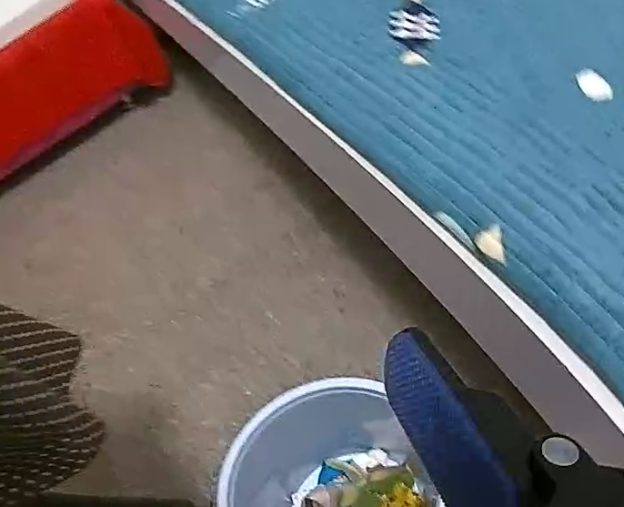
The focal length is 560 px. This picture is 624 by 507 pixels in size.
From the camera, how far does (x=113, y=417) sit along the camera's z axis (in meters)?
0.91

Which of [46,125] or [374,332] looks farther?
[46,125]

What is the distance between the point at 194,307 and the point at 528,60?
704 millimetres

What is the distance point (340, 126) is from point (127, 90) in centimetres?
87.3

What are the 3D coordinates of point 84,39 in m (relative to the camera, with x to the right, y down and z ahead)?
(-0.506, -0.487, 1.130)

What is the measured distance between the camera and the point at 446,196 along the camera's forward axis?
519 mm

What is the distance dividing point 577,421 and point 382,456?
0.35m

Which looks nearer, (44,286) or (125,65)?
(44,286)

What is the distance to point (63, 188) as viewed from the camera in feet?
4.12

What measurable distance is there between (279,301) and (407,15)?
0.53 metres

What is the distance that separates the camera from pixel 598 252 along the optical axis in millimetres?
442

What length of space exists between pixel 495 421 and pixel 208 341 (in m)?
0.91

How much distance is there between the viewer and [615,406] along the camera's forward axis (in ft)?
1.30

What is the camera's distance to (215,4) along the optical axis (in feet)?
2.64

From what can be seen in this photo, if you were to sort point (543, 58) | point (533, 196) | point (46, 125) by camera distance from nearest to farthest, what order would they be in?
point (533, 196) → point (543, 58) → point (46, 125)

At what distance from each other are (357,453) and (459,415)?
721mm

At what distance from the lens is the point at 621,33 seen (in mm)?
574

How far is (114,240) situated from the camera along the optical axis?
1.14 meters

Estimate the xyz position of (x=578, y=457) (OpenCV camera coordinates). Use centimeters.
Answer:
(4.5, 3.3, 7.9)

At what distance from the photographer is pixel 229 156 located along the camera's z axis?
47.36 inches

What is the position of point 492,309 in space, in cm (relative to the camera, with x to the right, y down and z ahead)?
(17.1, 5.4, 50.6)

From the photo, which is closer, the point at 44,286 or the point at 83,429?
the point at 83,429

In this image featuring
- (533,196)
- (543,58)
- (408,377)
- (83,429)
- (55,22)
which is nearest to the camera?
(408,377)
